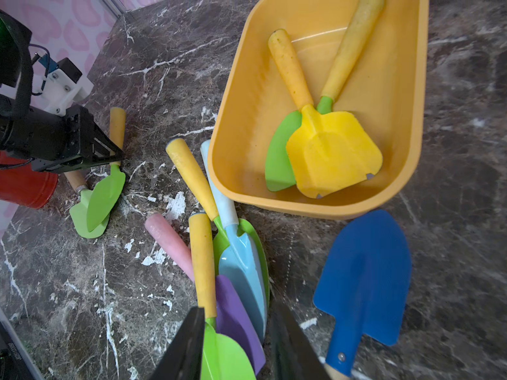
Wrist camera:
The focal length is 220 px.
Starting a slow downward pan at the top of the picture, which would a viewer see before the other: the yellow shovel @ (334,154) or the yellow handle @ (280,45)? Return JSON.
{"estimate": "the yellow handle"}
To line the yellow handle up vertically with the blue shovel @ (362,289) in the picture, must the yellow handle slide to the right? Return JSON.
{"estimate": "yes"}
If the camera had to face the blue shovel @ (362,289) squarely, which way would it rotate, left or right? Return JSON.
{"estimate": "right"}
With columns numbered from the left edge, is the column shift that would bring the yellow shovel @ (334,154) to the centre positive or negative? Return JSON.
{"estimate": "negative"}
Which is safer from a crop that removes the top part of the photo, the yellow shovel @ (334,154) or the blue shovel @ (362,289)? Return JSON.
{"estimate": "the blue shovel"}
